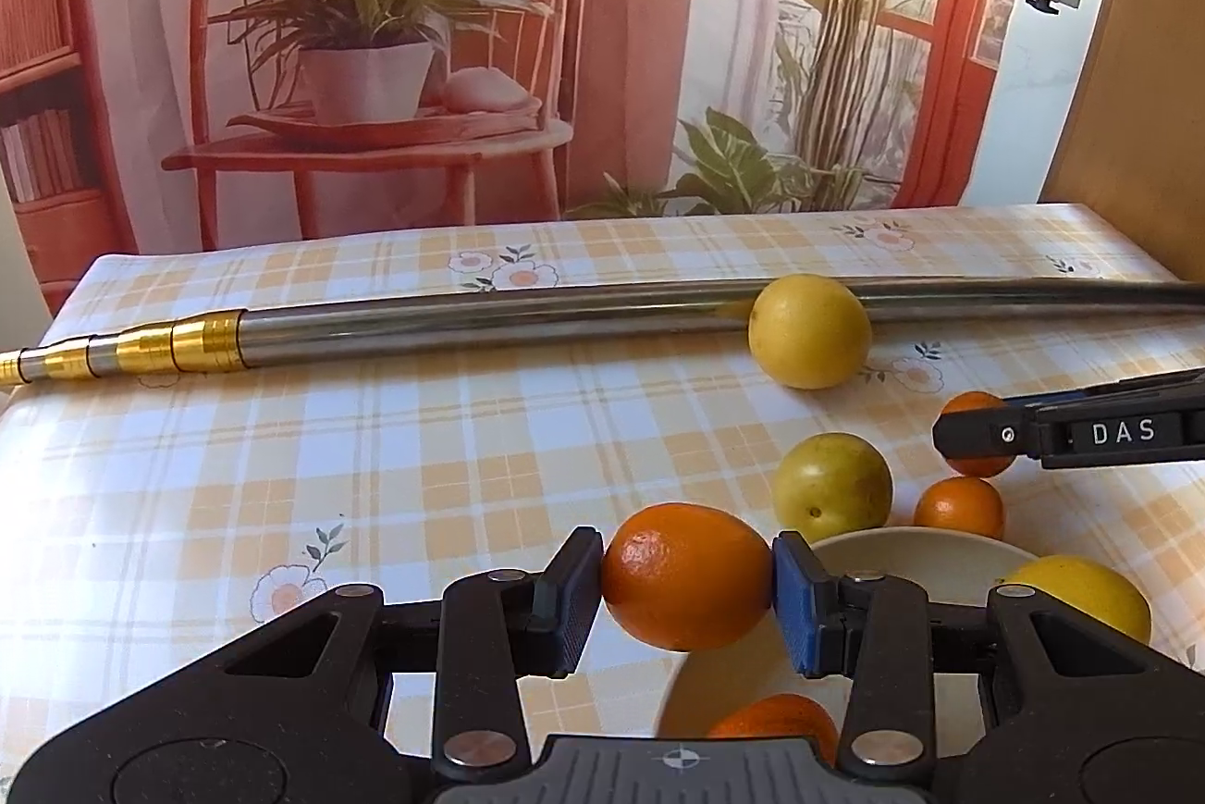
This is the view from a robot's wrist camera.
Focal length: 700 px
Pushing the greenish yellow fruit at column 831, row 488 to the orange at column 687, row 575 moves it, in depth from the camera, closer
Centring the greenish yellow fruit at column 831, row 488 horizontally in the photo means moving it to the left.
